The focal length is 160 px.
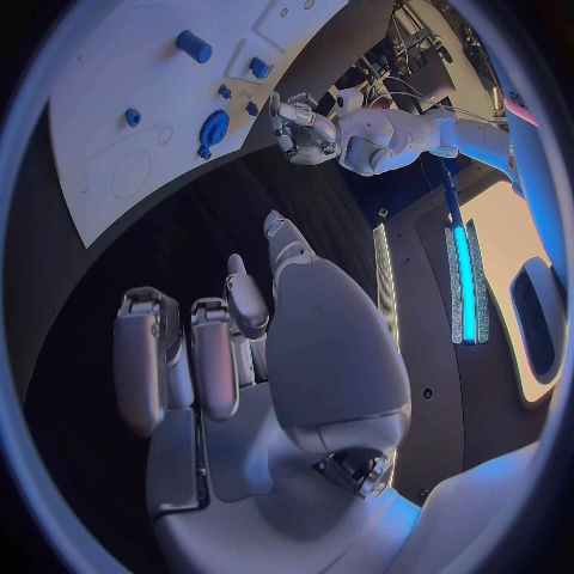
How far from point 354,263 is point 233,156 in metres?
1.300

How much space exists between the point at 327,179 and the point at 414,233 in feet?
4.449

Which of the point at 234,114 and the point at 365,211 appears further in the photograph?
the point at 365,211

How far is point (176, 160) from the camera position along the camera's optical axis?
7.99 inches

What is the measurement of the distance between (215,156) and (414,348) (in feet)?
5.153

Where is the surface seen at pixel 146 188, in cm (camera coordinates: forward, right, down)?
(18.0, -21.3, -12.2)

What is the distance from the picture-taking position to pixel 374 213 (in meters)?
2.426

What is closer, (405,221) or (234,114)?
(234,114)

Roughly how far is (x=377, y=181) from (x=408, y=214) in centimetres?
67.3

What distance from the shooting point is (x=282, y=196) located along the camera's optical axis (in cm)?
91.0

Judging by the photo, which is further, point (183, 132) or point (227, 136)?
point (227, 136)

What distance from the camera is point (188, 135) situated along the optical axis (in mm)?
185

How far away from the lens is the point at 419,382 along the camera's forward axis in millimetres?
851

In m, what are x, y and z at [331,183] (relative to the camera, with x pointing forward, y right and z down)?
(1.722, 0.584, -0.978)

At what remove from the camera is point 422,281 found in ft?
4.218

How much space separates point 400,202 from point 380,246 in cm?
88.7

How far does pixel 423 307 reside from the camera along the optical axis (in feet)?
3.735

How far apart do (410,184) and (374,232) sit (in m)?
0.964

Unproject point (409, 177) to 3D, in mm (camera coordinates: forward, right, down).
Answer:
(1953, 2109, -1447)

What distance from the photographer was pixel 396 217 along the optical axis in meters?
2.239

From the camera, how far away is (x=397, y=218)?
2196mm

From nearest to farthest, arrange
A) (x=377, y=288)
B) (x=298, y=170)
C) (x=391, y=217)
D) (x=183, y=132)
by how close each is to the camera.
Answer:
(x=183, y=132) < (x=298, y=170) < (x=377, y=288) < (x=391, y=217)

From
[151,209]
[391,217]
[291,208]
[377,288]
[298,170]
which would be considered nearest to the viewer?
[151,209]
